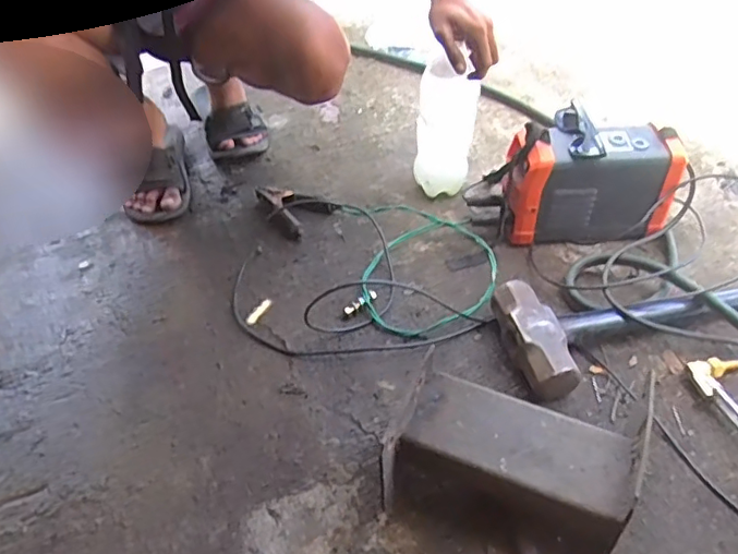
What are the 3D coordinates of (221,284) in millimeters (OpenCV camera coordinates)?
(-216, 10, 925)

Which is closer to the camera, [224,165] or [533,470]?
[533,470]

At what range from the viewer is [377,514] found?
668 millimetres

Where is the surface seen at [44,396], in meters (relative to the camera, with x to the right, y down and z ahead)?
(-0.410, 0.151, 0.806)

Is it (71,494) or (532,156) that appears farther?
(532,156)

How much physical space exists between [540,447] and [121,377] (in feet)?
1.77

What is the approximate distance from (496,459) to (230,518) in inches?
11.70

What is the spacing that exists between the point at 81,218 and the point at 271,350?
420 mm

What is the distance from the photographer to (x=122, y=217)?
1032 millimetres

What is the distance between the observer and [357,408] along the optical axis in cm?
76.4

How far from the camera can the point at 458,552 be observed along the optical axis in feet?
2.07

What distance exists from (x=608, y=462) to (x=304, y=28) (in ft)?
1.95

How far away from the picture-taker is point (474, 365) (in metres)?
0.80

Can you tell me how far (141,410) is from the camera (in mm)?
783

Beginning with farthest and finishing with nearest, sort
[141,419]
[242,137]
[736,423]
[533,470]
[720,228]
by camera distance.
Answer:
[242,137]
[720,228]
[141,419]
[736,423]
[533,470]

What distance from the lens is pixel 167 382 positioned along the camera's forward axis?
0.81 m

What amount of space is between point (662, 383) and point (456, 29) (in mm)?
532

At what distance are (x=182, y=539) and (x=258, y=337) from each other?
27.1cm

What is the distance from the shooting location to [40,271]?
3.149 ft

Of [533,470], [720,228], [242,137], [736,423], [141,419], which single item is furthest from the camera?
[242,137]

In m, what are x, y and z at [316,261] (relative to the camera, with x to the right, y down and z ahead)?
(-0.079, -0.024, 0.941)

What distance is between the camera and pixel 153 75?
1286 millimetres

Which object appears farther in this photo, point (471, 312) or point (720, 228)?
point (720, 228)
